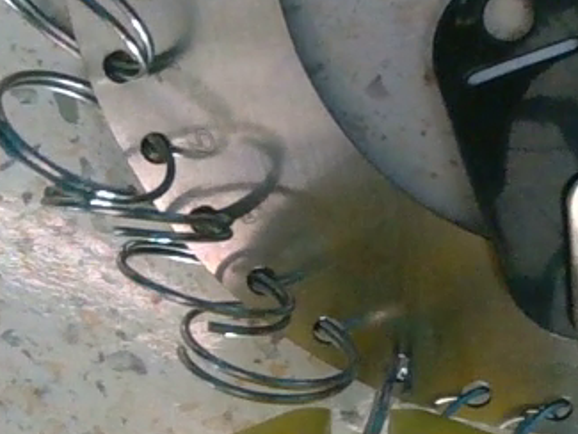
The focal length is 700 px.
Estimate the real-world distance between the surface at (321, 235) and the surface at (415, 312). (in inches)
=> 0.7
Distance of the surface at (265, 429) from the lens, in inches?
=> 3.4
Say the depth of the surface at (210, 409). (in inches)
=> 4.2
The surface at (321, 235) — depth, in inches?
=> 3.8
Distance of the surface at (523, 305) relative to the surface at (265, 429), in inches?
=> 1.5
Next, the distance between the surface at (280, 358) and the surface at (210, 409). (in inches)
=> 0.5
